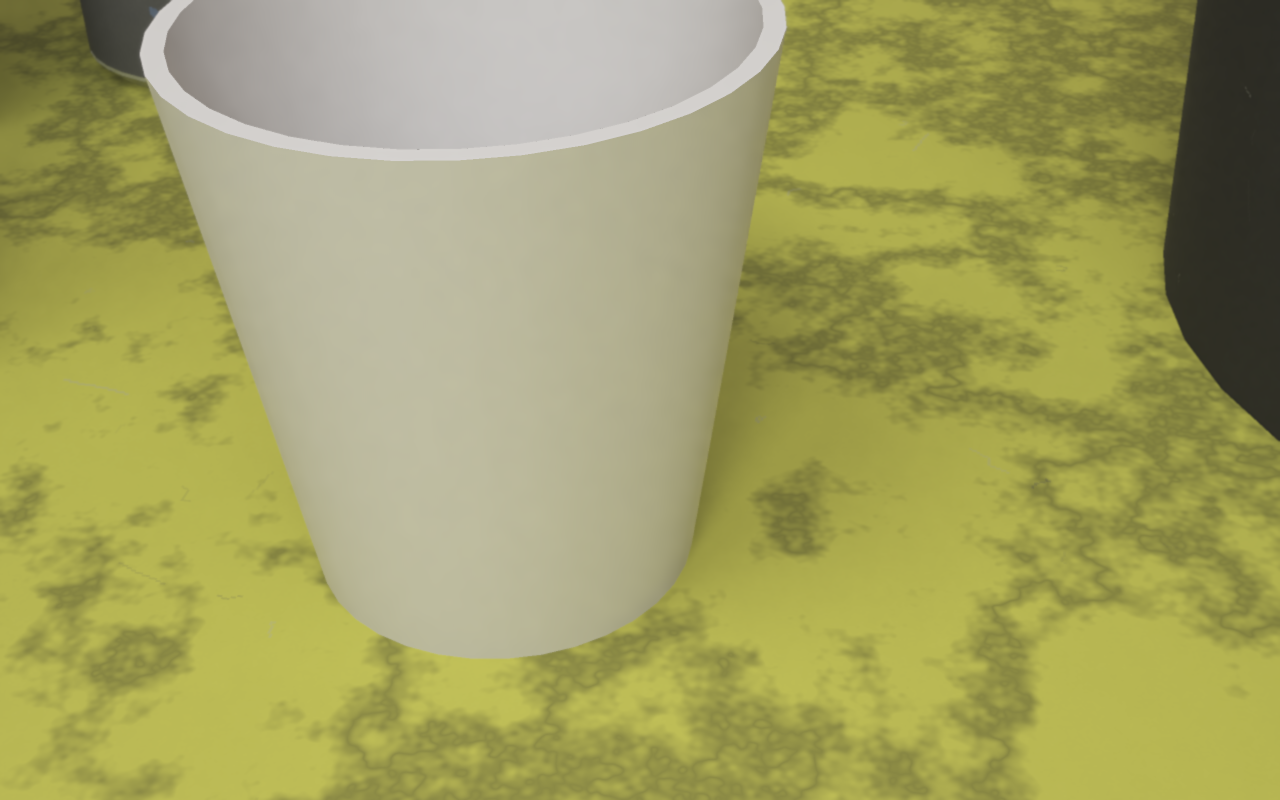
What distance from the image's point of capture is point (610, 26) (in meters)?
0.270

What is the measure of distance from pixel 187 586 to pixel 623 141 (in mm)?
115

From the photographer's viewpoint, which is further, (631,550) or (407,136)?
(407,136)

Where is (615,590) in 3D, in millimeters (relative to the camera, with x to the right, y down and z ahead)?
(-4, 28, 258)

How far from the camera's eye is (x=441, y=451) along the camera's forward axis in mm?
231

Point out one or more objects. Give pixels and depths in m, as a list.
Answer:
- cup (479, 287): 0.212 m

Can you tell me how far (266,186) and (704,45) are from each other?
0.077 metres

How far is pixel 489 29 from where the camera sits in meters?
0.275

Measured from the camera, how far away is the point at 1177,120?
0.408 meters

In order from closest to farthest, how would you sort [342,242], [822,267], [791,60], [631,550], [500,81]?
[342,242]
[631,550]
[500,81]
[822,267]
[791,60]

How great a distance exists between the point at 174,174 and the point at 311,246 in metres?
0.197

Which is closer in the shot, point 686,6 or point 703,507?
point 686,6

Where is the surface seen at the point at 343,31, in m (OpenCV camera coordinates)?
(-0.045, -0.056, 0.268)

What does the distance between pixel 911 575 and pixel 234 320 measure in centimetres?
11.0

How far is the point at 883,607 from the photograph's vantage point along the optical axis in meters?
0.267

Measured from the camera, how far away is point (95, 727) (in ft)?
0.817

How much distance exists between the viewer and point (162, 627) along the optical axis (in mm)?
267

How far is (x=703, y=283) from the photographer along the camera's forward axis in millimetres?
231
